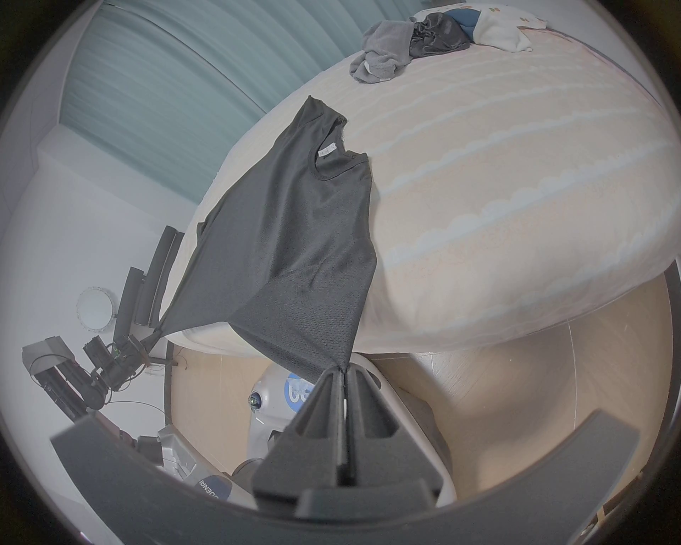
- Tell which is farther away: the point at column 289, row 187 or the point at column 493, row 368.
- Comparing the point at column 289, row 187 with the point at column 493, row 368, the object at greater depth is the point at column 493, row 368.
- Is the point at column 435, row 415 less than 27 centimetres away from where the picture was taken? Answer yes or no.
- no
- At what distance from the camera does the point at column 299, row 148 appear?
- The point at column 299, row 148 is at a depth of 32.6 centimetres.
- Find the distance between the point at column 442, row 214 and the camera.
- From the viewpoint of this photo, the point at column 442, row 214 is 13.7 centimetres away.
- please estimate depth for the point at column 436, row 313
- The estimated depth of the point at column 436, row 313 from the camera is 13.3 centimetres.
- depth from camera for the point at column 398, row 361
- The estimated depth of the point at column 398, row 361 from the camera is 50.7 centimetres.
